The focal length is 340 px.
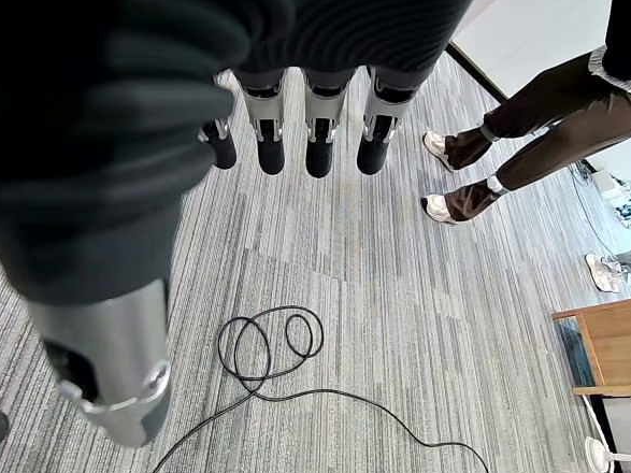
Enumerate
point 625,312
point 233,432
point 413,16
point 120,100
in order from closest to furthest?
point 120,100
point 413,16
point 233,432
point 625,312

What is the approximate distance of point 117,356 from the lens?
0.060 m

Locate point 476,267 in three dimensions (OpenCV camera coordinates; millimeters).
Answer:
(672, 129, 1440)

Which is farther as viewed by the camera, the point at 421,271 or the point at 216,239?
the point at 421,271

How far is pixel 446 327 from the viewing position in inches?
45.30

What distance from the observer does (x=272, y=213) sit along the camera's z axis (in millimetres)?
887

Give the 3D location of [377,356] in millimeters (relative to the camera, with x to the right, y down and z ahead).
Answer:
(170, 328, 923)

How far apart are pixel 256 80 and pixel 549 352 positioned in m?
1.899

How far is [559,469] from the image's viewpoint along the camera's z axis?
1.253 metres

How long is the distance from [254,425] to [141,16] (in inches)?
29.73

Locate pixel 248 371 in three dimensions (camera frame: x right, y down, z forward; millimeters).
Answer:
(-142, 287, 708)

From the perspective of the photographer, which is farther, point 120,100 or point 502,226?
point 502,226

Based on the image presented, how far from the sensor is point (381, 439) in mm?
837

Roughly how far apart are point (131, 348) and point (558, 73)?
61.00 inches

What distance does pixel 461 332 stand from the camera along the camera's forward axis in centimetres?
119.4

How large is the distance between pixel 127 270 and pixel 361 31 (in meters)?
0.071

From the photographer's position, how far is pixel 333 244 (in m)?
0.981

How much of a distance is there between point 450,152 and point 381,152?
1.647 m

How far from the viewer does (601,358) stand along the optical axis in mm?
1580

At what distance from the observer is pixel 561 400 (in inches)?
57.19

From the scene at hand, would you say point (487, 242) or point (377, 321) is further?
point (487, 242)

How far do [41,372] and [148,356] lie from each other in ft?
2.014

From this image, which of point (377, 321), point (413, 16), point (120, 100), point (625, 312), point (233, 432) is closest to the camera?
point (120, 100)
